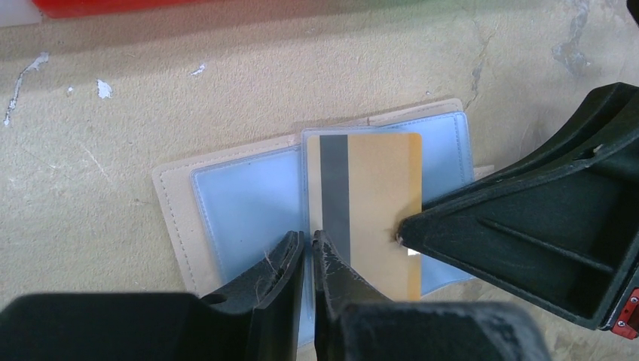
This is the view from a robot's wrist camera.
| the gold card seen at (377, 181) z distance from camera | 6.1 inches |
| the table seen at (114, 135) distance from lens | 5.0 inches |
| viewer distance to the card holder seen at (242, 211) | 5.7 inches |
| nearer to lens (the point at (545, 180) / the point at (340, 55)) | The point at (545, 180) |
